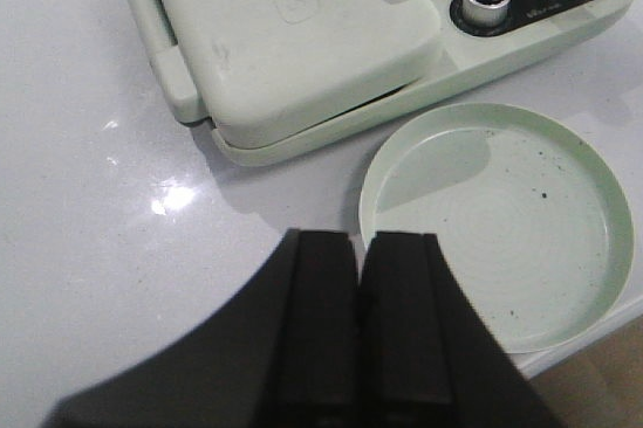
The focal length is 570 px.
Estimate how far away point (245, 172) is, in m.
0.436
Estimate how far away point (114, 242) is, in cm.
40.6
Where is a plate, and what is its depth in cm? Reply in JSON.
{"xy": [527, 209], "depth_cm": 41.2}
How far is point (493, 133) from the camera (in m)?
0.445
